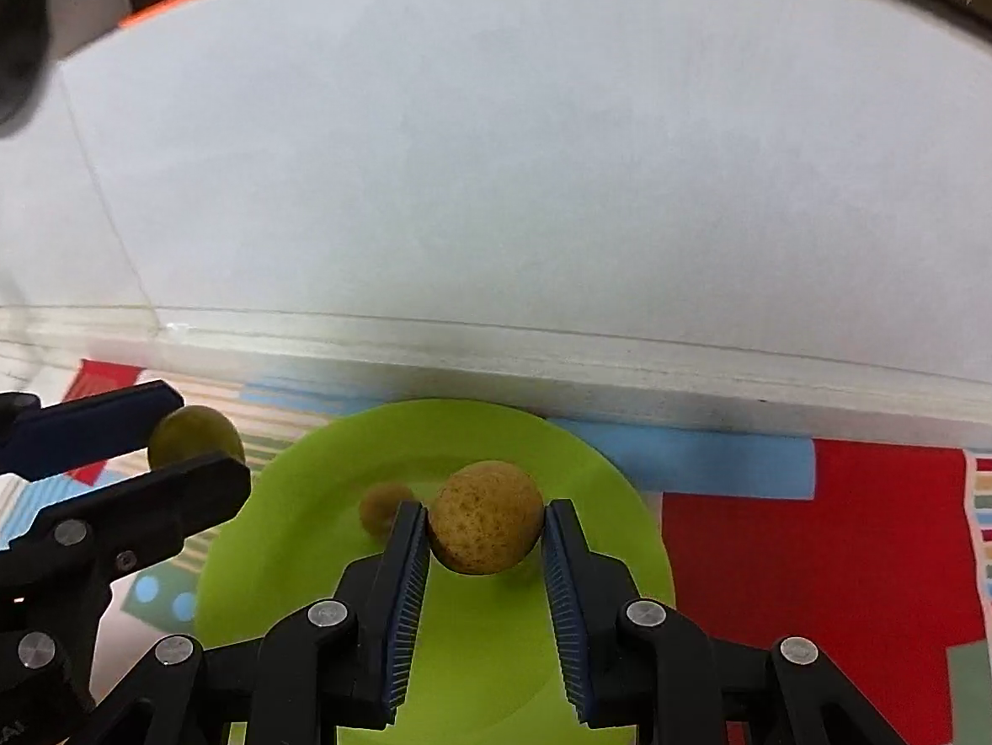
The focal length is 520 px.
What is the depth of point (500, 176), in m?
0.205
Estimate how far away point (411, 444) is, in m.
0.268
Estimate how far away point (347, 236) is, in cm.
24.1
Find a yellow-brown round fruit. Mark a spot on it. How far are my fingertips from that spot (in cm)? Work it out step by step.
Where the fingertips would meet: at (490, 519), depth ≈ 12.9 cm
Yellow-brown round fruit: at (488, 506), depth ≈ 11.0 cm
Forward = object depth - fingertip depth = 11.0 - 12.9 = -1.9 cm
Right of the fingertips ≈ 0.0 cm
Down from the fingertips ≈ -0.8 cm
Total distance = sqrt(forward^2 + right^2 + down^2) = sqrt((-1.9)^2 + 0.0^2 + (-0.8)^2) = 2.1 cm
